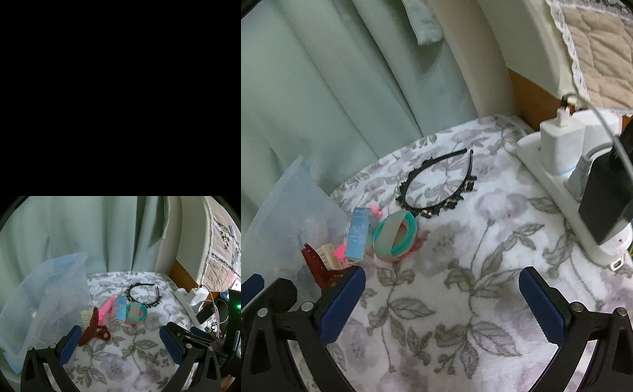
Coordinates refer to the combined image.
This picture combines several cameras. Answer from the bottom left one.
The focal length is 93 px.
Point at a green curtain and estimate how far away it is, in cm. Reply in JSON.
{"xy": [90, 233], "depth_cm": 28.7}
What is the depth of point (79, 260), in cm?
19.5
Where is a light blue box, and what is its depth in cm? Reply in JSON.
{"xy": [119, 309], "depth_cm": 23.2}
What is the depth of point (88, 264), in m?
0.388
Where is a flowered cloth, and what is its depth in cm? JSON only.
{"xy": [128, 354], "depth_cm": 19.7}
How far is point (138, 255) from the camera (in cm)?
37.3
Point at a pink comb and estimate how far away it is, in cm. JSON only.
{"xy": [106, 308], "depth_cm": 27.6}
